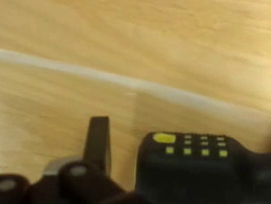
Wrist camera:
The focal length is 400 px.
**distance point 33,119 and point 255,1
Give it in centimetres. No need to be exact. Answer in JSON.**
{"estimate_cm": 11}

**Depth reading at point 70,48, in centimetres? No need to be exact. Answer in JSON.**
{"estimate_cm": 18}

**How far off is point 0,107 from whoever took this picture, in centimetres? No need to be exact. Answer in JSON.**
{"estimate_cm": 18}

